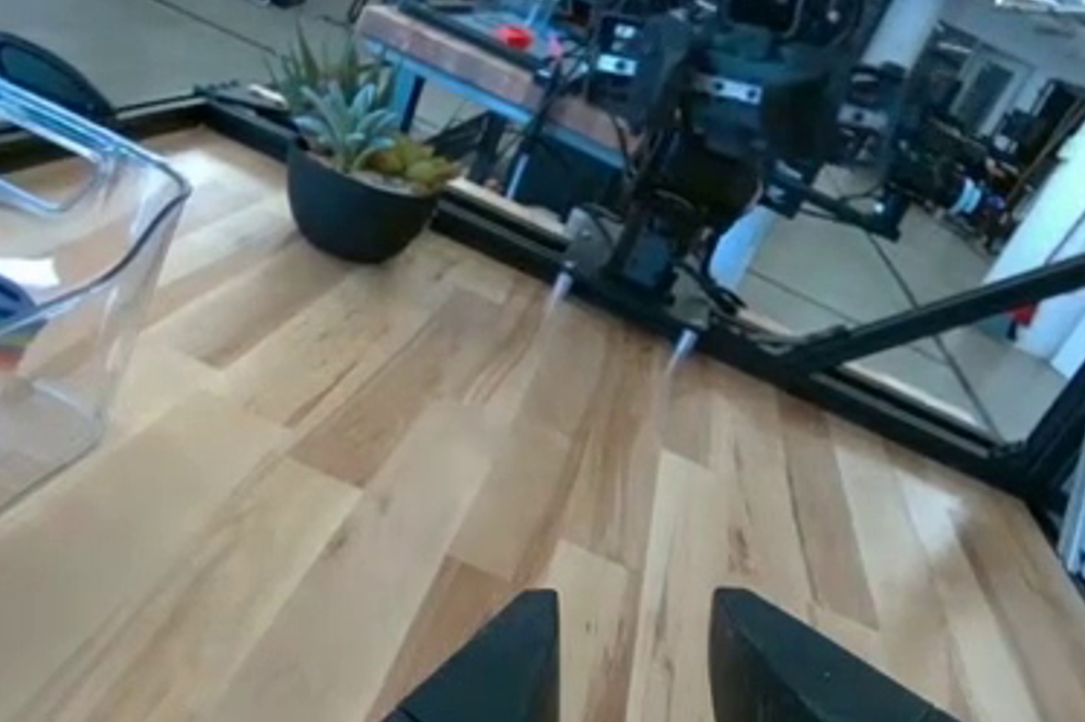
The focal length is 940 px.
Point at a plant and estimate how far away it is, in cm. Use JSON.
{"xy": [343, 126], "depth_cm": 58.1}
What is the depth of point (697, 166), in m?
0.681
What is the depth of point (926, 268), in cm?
372.2
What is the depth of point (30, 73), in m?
0.578
